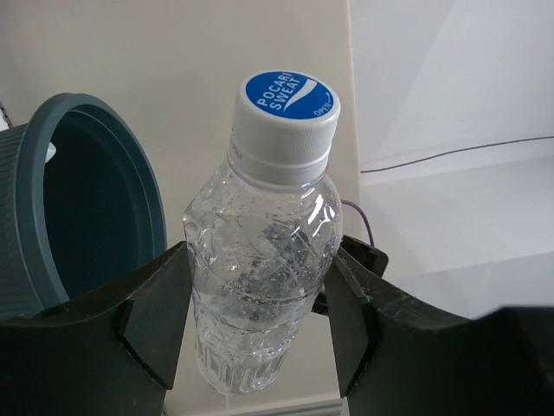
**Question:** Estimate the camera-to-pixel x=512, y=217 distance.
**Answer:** 1.105 m.

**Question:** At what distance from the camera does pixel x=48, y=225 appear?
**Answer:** 0.408 m.

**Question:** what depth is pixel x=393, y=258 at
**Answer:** 1.034 m.

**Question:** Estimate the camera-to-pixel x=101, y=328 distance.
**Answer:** 0.069 m.

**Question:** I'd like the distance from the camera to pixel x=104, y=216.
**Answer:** 0.419 m.

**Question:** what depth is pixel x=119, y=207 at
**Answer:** 0.420 m.

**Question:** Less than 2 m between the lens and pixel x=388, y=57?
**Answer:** Yes.

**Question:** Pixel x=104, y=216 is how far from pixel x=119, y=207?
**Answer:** 0.021 m.

